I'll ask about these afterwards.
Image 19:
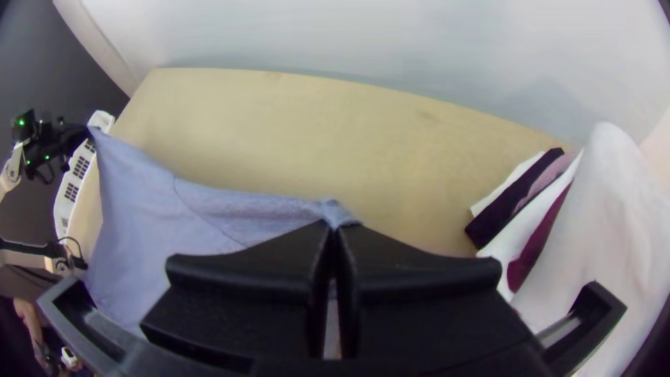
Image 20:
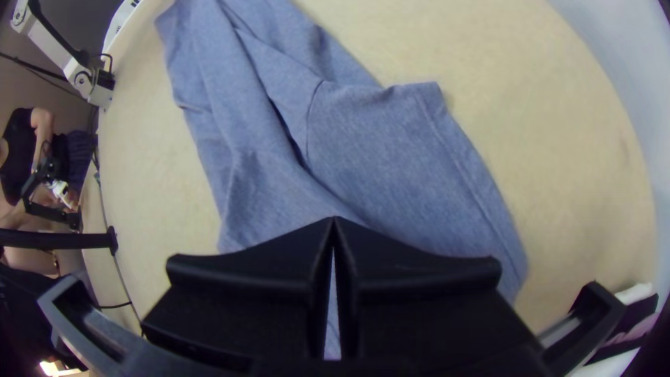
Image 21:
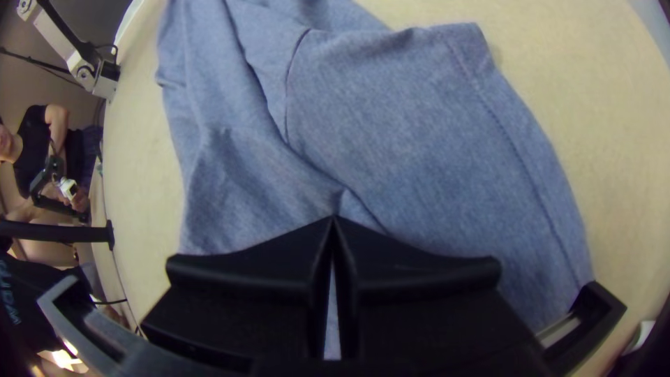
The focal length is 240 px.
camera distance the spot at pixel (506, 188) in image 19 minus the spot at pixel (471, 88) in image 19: -12.6 centimeters.
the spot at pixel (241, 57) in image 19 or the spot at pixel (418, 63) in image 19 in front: The spot at pixel (418, 63) in image 19.
